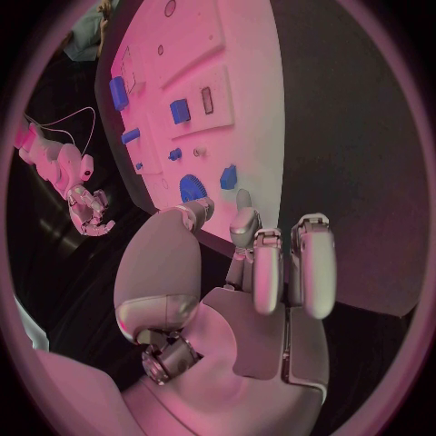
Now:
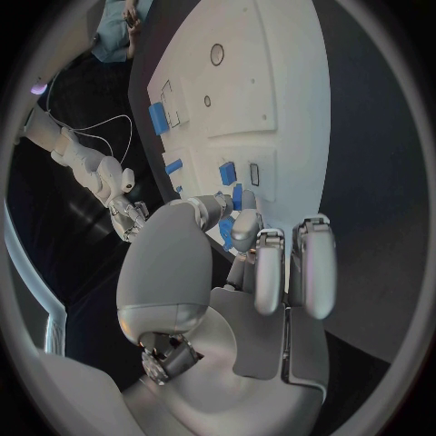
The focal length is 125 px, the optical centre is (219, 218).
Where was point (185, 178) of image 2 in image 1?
[144, 149]
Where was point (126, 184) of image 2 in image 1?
[84, 171]
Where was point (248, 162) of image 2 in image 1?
[199, 89]
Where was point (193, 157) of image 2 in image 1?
[150, 120]
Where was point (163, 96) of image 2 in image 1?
[123, 66]
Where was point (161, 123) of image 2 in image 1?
[120, 95]
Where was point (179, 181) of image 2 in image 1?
[138, 154]
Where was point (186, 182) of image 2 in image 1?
[145, 154]
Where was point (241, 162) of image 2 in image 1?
[192, 93]
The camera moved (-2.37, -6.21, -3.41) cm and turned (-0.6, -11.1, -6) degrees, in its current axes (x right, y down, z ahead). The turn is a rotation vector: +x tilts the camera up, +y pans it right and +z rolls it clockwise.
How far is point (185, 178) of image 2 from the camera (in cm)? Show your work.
In image 1: (144, 149)
Lens distortion: too large to triangulate
Estimated depth ≈ 28.5 cm
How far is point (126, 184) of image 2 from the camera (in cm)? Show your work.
In image 1: (84, 171)
Lens distortion: too large to triangulate
Estimated depth ≈ 31.2 cm
